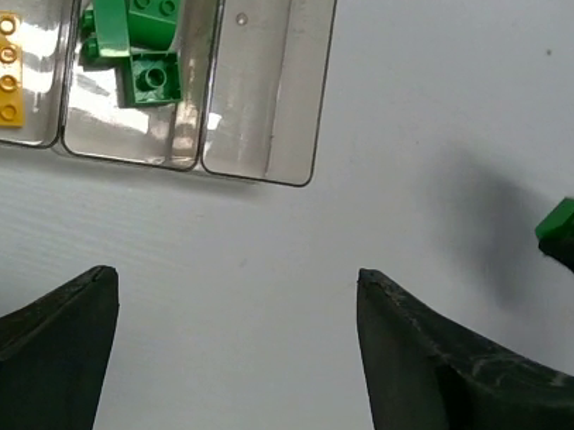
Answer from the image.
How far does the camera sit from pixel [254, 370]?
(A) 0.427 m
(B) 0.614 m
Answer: (A) 0.427 m
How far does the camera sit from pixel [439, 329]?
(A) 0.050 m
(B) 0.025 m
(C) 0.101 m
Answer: (C) 0.101 m
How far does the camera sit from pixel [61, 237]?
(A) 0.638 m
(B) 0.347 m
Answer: (B) 0.347 m
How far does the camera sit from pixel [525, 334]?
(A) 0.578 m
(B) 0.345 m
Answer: (A) 0.578 m
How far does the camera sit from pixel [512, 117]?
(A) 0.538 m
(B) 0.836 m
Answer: (A) 0.538 m
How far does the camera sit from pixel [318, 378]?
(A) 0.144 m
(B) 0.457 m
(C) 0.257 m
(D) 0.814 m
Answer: (B) 0.457 m
